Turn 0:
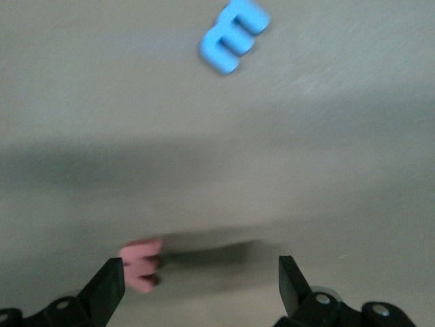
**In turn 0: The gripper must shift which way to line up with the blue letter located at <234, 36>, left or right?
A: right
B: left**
A

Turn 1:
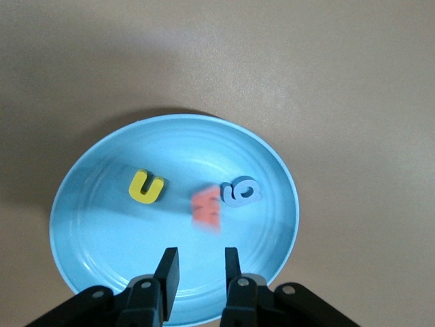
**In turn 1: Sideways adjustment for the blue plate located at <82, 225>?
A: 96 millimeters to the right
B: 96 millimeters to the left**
B

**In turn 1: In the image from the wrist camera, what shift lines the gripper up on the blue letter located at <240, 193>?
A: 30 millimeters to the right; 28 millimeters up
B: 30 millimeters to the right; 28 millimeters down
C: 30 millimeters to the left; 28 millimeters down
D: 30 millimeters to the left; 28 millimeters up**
A

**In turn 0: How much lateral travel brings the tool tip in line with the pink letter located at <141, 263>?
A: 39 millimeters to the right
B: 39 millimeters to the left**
B

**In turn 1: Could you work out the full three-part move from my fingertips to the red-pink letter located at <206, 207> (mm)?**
1 millimeter to the right; 15 millimeters up; 67 millimeters forward

